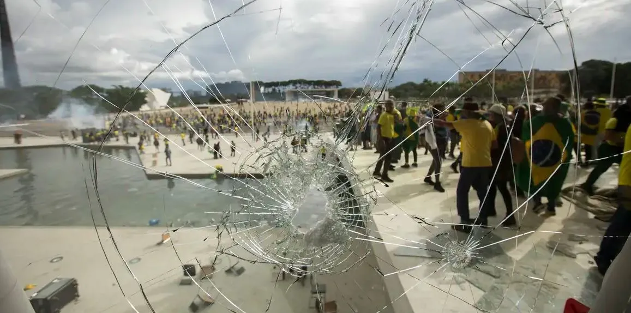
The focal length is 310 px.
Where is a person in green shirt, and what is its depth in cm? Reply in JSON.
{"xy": [546, 155], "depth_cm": 412.8}
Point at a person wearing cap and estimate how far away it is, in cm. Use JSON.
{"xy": [472, 163], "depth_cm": 476.9}
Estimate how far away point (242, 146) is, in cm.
462.1
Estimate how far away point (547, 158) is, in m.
4.117
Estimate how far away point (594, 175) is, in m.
3.993
